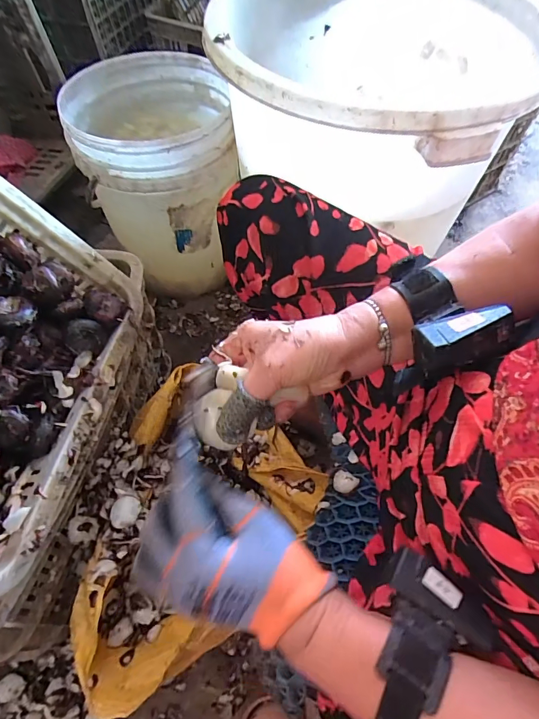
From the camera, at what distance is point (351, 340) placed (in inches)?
11.74

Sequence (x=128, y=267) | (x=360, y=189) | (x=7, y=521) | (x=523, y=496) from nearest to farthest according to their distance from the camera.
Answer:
1. (x=523, y=496)
2. (x=7, y=521)
3. (x=360, y=189)
4. (x=128, y=267)

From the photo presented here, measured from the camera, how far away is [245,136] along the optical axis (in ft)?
1.927

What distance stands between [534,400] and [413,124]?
0.330 meters

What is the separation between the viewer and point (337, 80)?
808 millimetres

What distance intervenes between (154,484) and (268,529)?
0.325 m

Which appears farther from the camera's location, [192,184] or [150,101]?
[150,101]

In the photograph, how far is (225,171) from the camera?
0.737 m

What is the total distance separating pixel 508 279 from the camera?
30.5 cm

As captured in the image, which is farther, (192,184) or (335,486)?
(192,184)

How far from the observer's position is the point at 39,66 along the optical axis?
1.029m

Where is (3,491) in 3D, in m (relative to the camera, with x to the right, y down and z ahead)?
(-0.279, 0.139, 0.435)

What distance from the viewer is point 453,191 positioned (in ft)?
1.920

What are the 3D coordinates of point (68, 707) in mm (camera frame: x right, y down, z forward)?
(-263, 454, 541)

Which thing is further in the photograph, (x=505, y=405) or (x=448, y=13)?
(x=448, y=13)

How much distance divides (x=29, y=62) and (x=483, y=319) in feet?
4.199

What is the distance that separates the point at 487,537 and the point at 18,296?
482 mm

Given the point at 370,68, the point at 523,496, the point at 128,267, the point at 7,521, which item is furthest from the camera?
the point at 370,68

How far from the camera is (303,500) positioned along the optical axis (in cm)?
49.8

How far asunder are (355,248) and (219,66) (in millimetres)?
302

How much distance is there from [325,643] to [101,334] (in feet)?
1.304

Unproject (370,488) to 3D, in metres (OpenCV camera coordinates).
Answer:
(0.100, 0.128, 0.411)

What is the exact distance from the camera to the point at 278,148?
54.5cm
